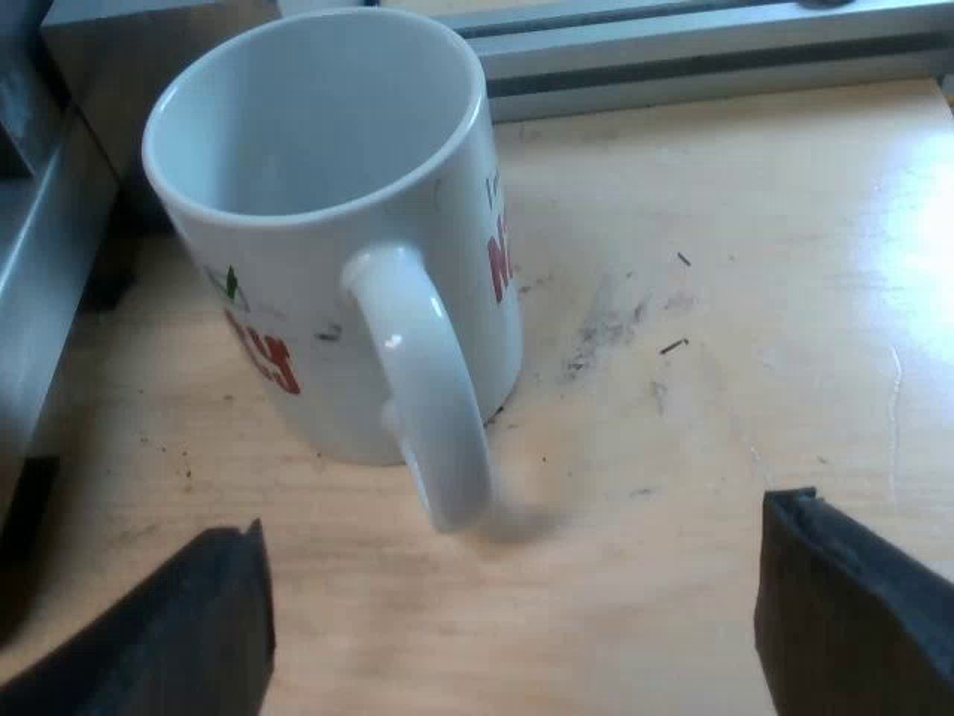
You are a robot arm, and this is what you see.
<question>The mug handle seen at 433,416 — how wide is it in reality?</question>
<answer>Something like 0.7 inches.</answer>
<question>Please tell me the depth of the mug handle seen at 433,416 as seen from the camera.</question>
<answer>Maybe 7.5 inches.</answer>
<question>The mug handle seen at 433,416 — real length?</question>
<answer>It measures roughly 2.6 inches.</answer>
